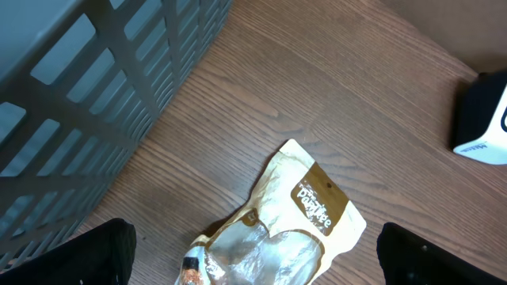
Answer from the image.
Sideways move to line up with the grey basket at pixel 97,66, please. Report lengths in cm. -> 6.7 to the left
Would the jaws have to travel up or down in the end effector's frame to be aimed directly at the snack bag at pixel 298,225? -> down
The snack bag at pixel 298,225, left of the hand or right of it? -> right
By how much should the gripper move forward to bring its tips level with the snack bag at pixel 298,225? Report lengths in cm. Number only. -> 15.3
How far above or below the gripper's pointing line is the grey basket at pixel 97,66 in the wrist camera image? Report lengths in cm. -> 5.4 up
